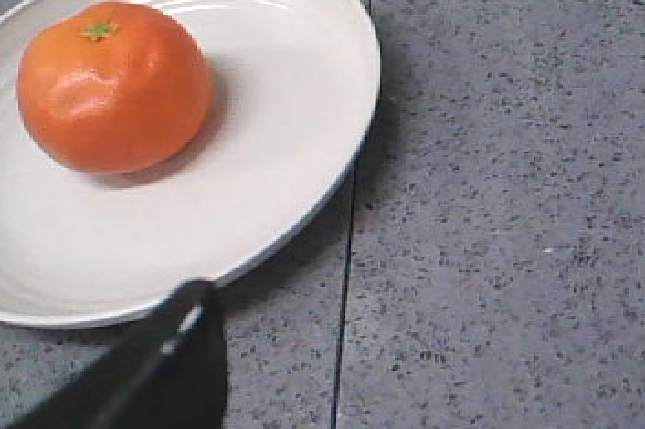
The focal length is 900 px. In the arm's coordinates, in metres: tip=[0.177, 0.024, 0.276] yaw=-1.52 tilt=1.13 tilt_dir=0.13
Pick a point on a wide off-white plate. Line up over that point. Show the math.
Wide off-white plate: at (15, 238)
Spot straight below the gripper: below the picture
Error right in the picture ≈ -0.201 m
Error up in the picture ≈ 0.148 m
Picture right, in the arm's axes = (cos(yaw), sin(yaw)) = (cos(-1.52), sin(-1.52)) = (0.051, -0.999)
Picture up, in the arm's axes = (-sin(yaw), cos(yaw)) = (0.999, 0.051)
Move = error right × picture right + error up × picture up = -0.201 × (0.051, -0.999) + 0.148 × (0.999, 0.051) = (0.138, 0.208) m
New position = tip + move = (0.177, 0.024) + (0.138, 0.208) = (0.315, 0.232) m
Distance to move = √(0.138² + 0.208²) = 0.250 m
Lined up before moving (within 0.02 m)? 0.250 ≥ 0.02, so no
